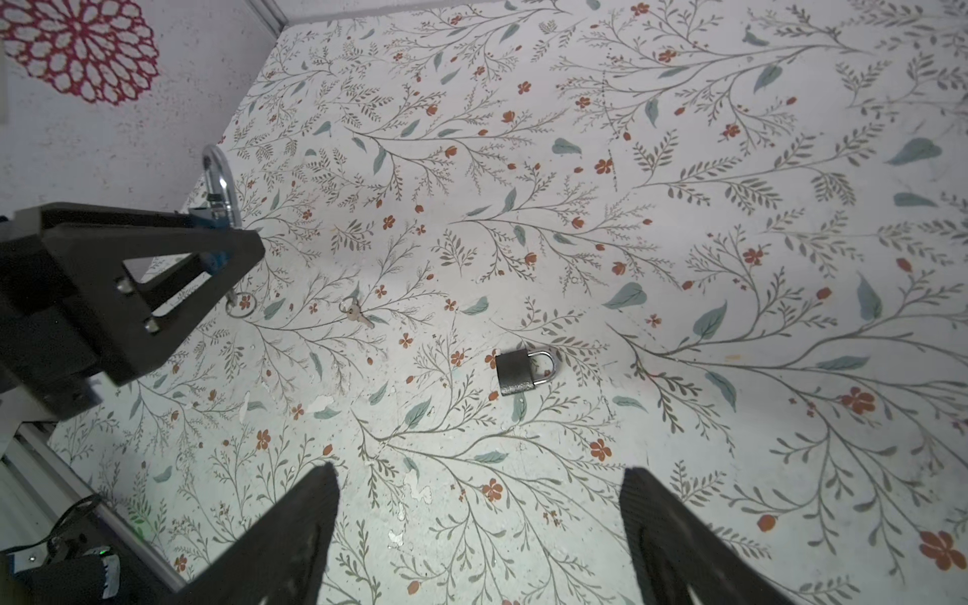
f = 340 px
Input: If a scanner read the photo column by column starting from the left, which would it reach first: the loose key @ (358,313) or the grey padlock?
A: the grey padlock B: the loose key
Output: B: the loose key
Input: Is this statement true or false: the grey padlock is not to the right of the loose key @ (358,313)?
A: true B: false
Output: B: false
